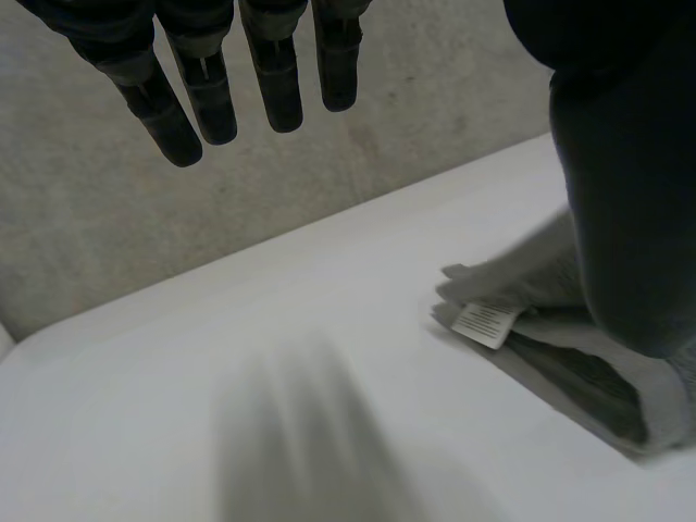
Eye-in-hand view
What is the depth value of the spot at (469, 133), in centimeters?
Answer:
75.5 centimeters
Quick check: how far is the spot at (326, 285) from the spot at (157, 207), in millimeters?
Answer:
305 millimeters
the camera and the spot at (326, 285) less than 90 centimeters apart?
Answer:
Yes
